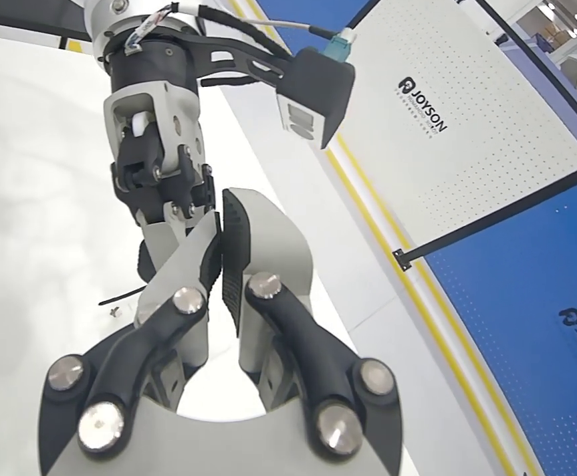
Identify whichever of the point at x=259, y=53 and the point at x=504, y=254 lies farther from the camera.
point at x=504, y=254
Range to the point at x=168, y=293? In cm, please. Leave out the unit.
8.6
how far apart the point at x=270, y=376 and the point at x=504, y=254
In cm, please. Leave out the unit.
184.3
